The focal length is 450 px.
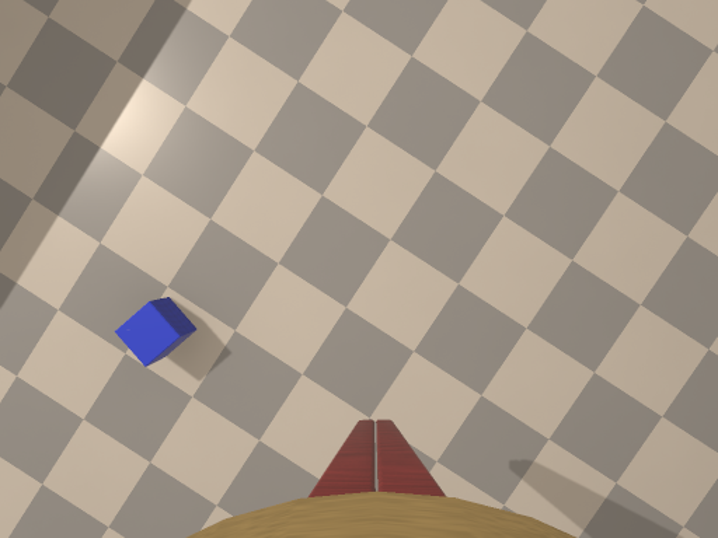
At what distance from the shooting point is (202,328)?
24.0cm

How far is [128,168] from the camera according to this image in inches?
9.37

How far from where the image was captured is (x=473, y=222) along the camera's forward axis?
0.236 m

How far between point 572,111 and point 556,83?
0.017 meters

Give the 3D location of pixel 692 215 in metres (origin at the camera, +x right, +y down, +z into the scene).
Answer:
(0.172, -0.028, 0.234)

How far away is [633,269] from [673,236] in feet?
0.088

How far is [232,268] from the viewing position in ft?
0.784

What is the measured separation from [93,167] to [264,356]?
135mm

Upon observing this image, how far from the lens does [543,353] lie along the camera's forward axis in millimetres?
238

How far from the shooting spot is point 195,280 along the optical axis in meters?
0.239

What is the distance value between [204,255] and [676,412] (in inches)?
10.32

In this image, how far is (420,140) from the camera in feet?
0.771

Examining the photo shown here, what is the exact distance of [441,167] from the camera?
0.235 m

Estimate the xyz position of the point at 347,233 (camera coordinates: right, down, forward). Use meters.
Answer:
(-0.006, -0.019, 0.237)
